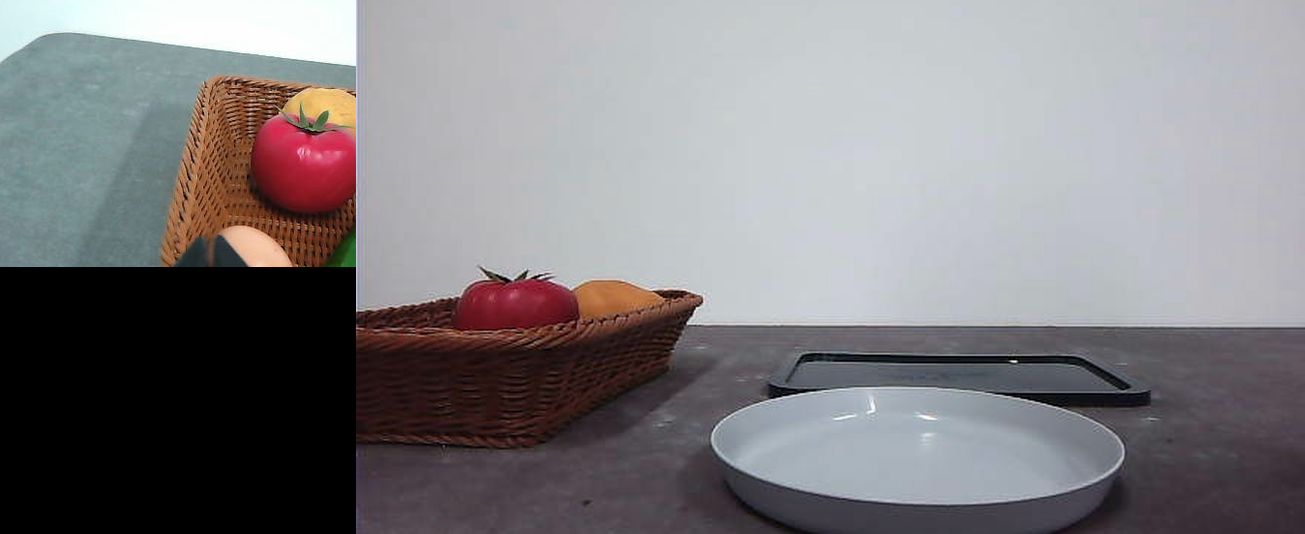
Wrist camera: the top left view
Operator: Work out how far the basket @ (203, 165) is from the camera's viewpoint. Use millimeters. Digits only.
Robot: 314
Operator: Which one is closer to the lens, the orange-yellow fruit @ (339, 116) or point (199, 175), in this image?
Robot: point (199, 175)
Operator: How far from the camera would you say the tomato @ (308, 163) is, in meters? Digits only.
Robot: 0.303
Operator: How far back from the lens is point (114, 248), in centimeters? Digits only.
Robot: 31.4
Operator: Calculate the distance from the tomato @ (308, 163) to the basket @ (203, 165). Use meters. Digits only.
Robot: 0.075
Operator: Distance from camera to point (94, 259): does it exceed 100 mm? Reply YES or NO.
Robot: YES
